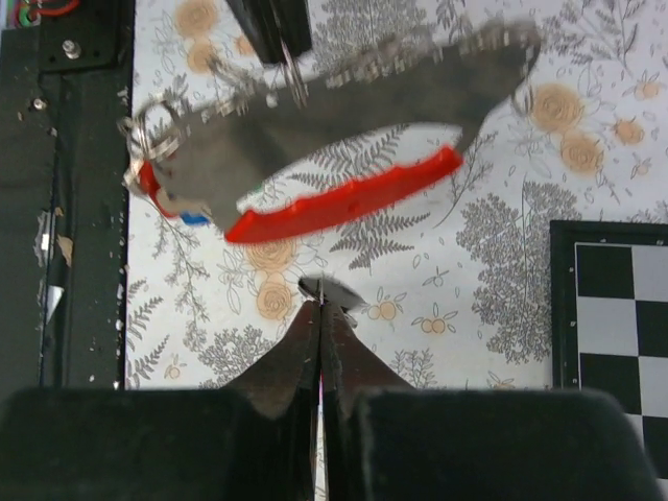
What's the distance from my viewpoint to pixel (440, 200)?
It's about 34 cm away.
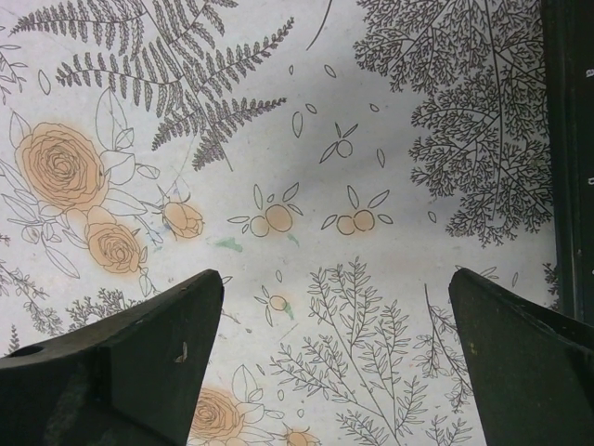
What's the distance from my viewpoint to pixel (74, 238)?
It's about 20 cm away.
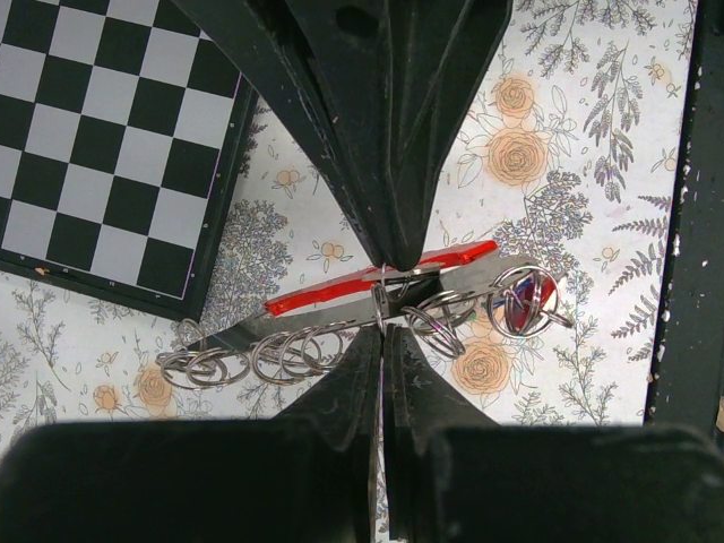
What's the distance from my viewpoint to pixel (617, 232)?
It's about 32 cm away.
